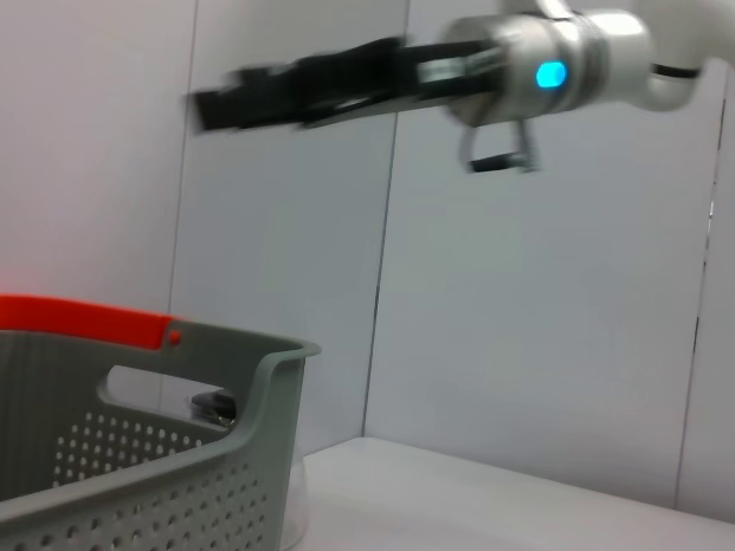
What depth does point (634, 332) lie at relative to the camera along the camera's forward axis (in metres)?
0.85

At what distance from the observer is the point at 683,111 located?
84.1cm

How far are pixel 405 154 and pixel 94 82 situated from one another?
500 mm

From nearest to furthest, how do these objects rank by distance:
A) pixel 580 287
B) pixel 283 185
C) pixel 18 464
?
pixel 18 464
pixel 283 185
pixel 580 287

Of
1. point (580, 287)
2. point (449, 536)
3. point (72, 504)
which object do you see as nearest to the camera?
point (72, 504)

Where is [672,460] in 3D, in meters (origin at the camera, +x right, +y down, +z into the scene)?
(0.350, 0.213, 0.836)

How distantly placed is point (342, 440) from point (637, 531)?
374 millimetres

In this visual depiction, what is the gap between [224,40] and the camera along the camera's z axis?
664 millimetres

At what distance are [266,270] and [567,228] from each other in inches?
14.87

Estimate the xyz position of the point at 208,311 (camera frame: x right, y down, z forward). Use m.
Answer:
(-0.151, 0.034, 0.686)

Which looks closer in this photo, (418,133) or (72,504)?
(72,504)

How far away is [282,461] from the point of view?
1.226ft

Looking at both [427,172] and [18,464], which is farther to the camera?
[427,172]

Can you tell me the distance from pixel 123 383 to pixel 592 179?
0.59 metres

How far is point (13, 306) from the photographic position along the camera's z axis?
1.616 feet

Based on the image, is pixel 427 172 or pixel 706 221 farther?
pixel 427 172

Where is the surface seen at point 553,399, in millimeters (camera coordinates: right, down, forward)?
(228, 152, 890)

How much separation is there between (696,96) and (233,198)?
0.54 m

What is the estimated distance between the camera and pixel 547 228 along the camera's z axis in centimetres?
89.8

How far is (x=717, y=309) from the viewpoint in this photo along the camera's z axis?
82.2 centimetres

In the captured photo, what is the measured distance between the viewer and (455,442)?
3.077 ft

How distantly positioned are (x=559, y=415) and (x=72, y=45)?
0.67m

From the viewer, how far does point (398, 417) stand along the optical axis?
0.97 meters
